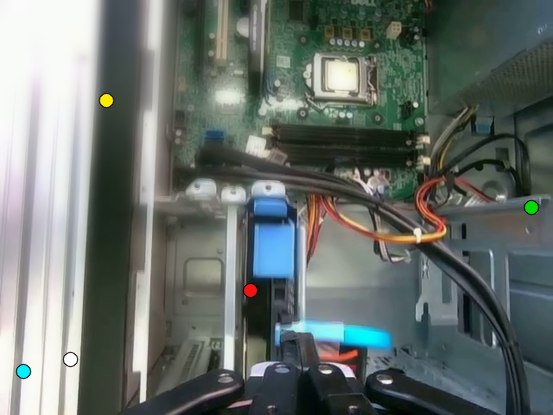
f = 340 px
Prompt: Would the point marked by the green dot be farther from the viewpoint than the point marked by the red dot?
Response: Yep

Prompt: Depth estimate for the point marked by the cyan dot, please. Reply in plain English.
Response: Roughly 29.9 centimeters from the viewpoint.

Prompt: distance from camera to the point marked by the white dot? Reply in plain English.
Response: Maybe 30.4 centimeters.

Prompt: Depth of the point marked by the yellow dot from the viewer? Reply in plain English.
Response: 15.4 centimeters, roughly.

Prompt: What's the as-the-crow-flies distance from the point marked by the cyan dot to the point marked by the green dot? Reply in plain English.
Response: Straight line: 41.9 centimeters.

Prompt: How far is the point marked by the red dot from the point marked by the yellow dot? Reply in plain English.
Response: Roughly 11.3 centimeters in a straight line.

